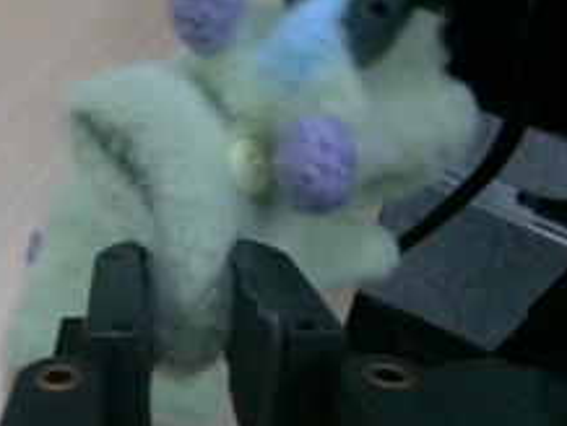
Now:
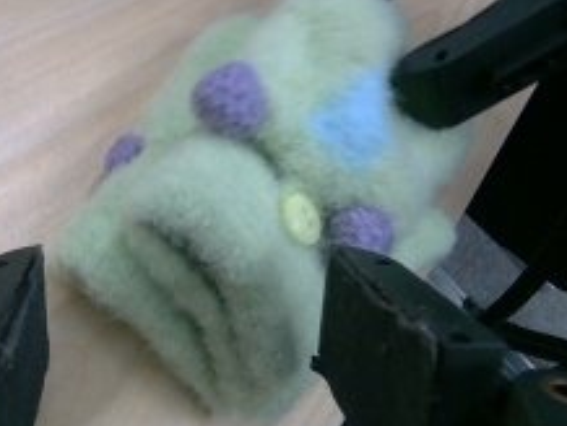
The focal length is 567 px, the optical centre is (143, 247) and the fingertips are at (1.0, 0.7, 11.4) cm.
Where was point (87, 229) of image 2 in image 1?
[16, 330]
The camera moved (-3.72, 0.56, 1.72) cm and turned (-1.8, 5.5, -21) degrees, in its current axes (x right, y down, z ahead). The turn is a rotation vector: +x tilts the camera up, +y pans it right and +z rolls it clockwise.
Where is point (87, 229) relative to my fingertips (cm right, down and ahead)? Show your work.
Match in image 1: (16, 330)
Lens distortion: small
Without the rotation = (16, 330) rotated by (1.8, -5.5, 21) degrees = (-60, 252)
Disparity in x = -60 − 87 = -147 px
Pixels from centre = -60 − 143 = -203 px
Depth = (focal length × move right − pixels from centre × move ahead) / disparity = (567 × (-3.72) − (-203) × 1.72) / (-147) = (-2109.24 − (-349.16)) / (-147) = -1760.08 / (-147) = 12.0 cm
Right of the camera = (x − centre x) × depth / focal length = (87 − 143) × 12.0 / 567 = -1.2 cm
Down from the camera = (y − centre y) × depth / focal length = (229 − 247) × 12.0 / 567 = -0.4 cm
From the fingertips = (right, down, depth) − fingertips = (-1.2, -0.4, 12.0) − (1.0, 0.7, 11.4) = (-2.2, -1.1, 0.6) cm
Would closing now pinch that exact spot? maybe
